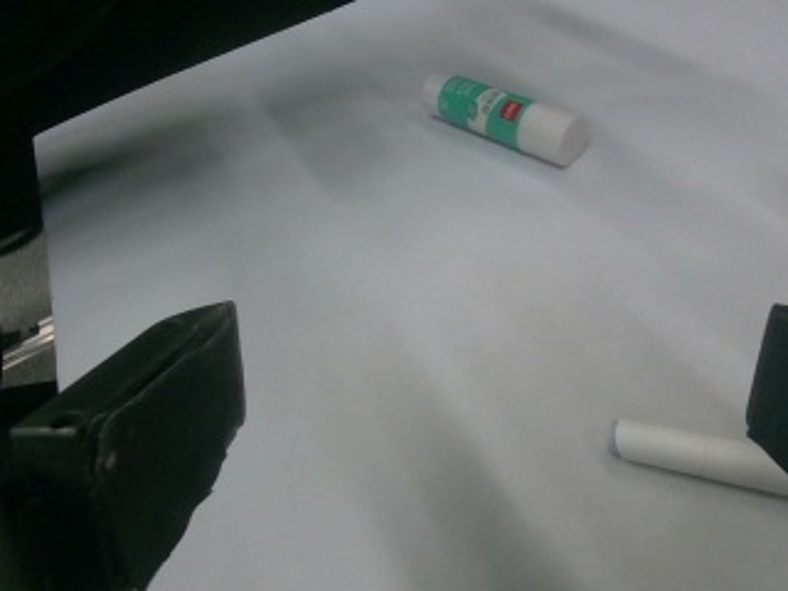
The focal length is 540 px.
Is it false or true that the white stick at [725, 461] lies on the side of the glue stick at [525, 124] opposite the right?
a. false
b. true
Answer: a. false
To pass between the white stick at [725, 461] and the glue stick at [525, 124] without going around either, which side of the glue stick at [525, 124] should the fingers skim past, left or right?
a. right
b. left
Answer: a. right
